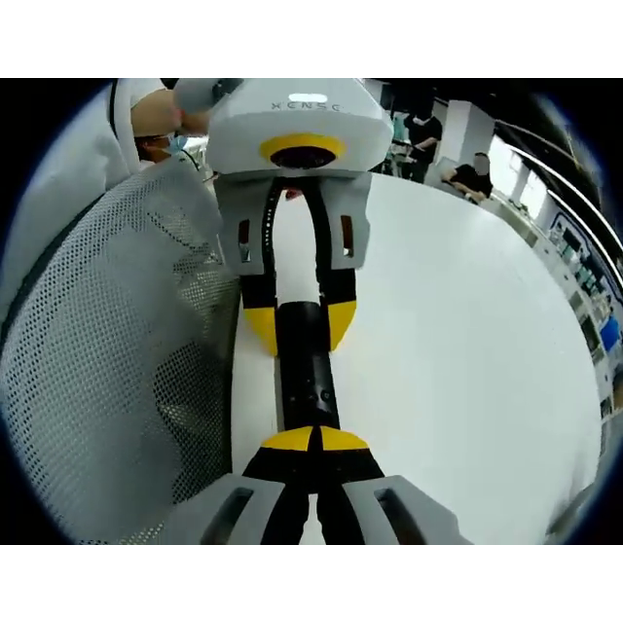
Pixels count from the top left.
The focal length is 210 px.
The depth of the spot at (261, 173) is 9 cm.
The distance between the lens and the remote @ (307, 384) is 15 cm.
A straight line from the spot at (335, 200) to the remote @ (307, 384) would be 13 cm long.
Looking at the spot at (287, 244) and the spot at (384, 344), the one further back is the spot at (287, 244).
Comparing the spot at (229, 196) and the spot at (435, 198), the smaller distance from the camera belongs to the spot at (229, 196).
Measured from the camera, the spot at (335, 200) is 11 cm away.
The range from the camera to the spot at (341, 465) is 7 cm.
